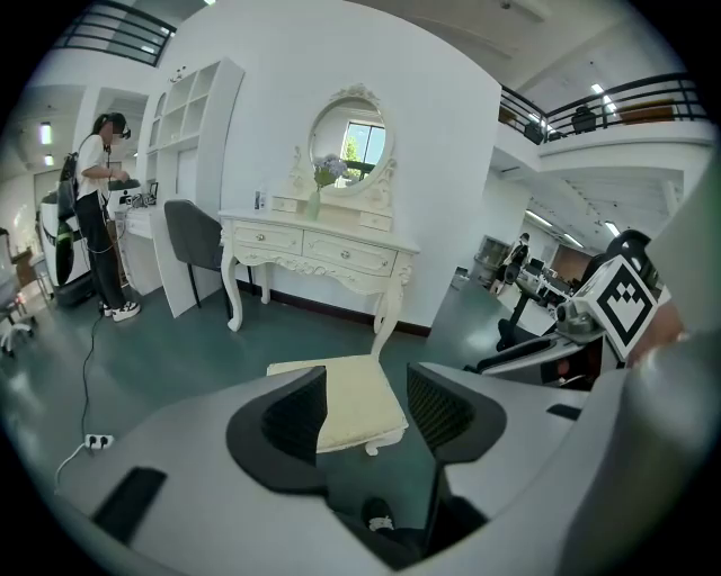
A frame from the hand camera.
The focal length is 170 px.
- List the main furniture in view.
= Dressing table, cushioned stool, grey chair, shelving unit
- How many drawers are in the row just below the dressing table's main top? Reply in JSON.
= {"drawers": 2}
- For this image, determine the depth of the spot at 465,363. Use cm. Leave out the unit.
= 113.6
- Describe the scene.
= A gripper with black fingers points at a cream cushioned stool in front of an ornate white vanity in a large, open indoor space. A grey chair and a white shelving unit stand to the left of the vanity, near a person wearing a headset. More equipment and another person are visible in the background on the right, with railed upper levels above.
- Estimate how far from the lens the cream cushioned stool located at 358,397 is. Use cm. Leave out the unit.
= 41.0
